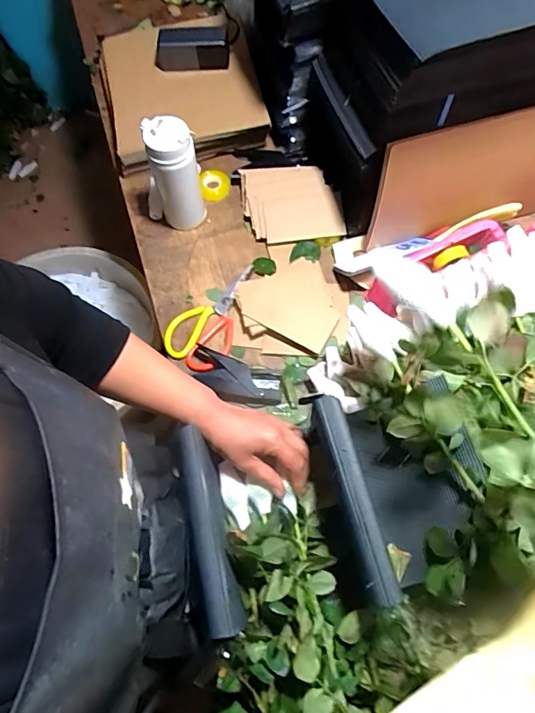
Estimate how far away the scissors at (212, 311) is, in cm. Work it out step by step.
Edges: (251, 265), (166, 352)
Real size parallel to the image plane ~ 20.1 cm
Size in pixels = sqrt((251 - 166)**2 + (352 - 265)**2) = 122 px
Focal length ~ 470 px
Depth = focal length * real size / size in pixels = 470 * 20.1 / 122 = 77.4 cm
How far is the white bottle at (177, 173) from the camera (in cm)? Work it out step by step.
Edges: (167, 115), (179, 230)
Real size parallel to the image plane ~ 19.1 cm
Size in pixels = sqrt((179 - 167)**2 + (230 - 115)**2) = 116 px
Depth = focal length * real size / size in pixels = 470 * 19.1 / 116 = 77.4 cm
